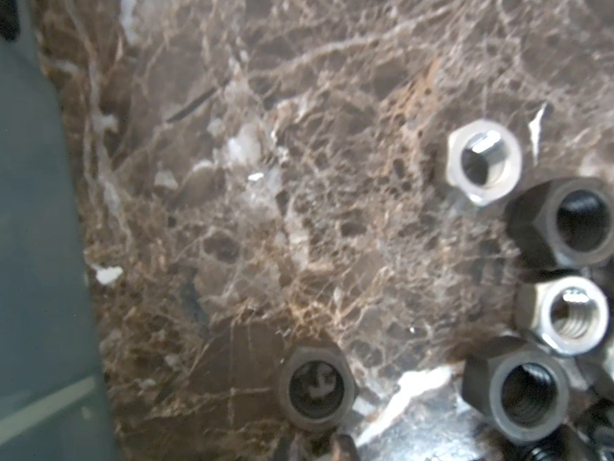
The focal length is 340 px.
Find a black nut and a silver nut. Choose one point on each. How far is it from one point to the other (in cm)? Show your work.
Black nut: at (564, 216), depth ≈ 10.3 cm
Silver nut: at (560, 307), depth ≈ 10.3 cm
Difference in the image plane ≈ 2.6 cm
Depth difference = 10.3 − 10.3 = 0.0 cm
Total distance = √(difference in the image plane² + depth difference²) = √(2.6² + 0.0²) = 2.6 cm
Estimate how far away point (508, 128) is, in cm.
10.7
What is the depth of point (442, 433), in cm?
10.4
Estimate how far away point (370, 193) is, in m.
0.104
